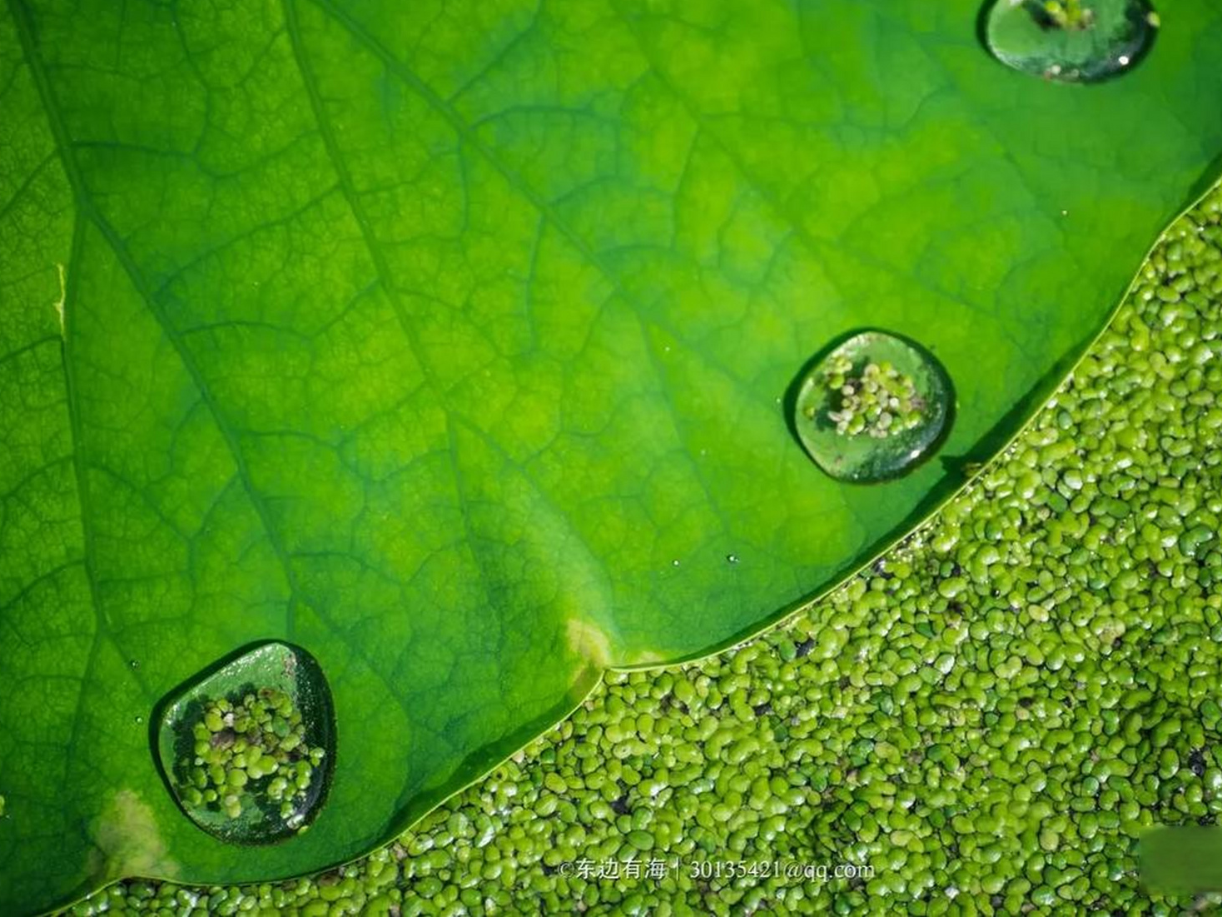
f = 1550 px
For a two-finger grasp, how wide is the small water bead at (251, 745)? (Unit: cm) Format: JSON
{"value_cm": 2.2}
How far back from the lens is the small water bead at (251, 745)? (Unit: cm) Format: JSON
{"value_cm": 19.3}
